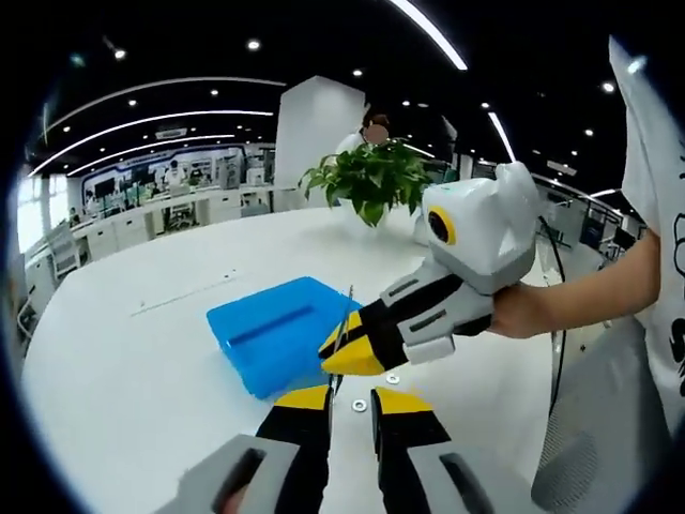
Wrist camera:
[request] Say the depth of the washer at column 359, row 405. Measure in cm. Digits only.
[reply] 20.7
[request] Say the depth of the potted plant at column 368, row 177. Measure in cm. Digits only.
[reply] 55.4
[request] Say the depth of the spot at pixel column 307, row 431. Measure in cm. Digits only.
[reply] 6.4
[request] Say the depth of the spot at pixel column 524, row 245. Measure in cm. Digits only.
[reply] 10.7
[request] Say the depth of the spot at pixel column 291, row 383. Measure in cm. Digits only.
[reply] 22.2
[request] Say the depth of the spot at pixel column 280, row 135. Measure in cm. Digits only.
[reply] 282.7
